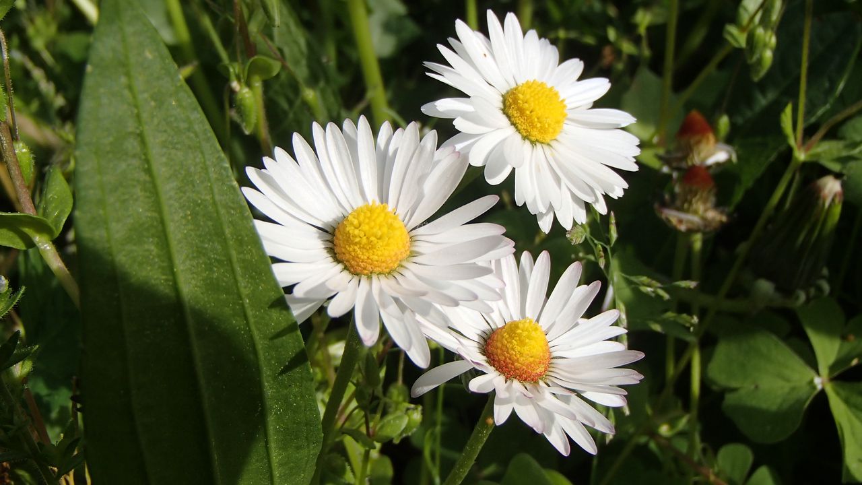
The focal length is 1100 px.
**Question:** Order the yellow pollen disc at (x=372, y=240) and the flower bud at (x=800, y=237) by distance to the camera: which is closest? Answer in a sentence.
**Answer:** Of the yellow pollen disc at (x=372, y=240) and the flower bud at (x=800, y=237), the one in front from the camera's view is the yellow pollen disc.

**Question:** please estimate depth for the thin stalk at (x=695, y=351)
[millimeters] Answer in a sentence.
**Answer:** The thin stalk at (x=695, y=351) is at a depth of 134 millimetres.

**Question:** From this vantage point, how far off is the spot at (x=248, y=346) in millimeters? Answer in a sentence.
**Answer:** Measured from the camera, the spot at (x=248, y=346) is 97 millimetres away.

